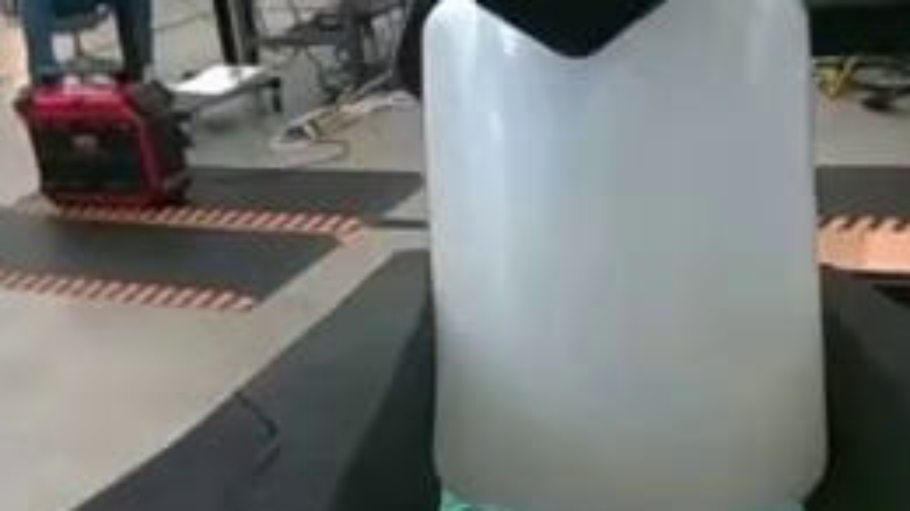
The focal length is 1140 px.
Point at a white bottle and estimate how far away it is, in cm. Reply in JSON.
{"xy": [624, 155], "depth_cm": 8.6}
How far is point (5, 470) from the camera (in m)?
2.113
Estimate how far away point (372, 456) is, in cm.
6.9
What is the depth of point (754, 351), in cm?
8.6
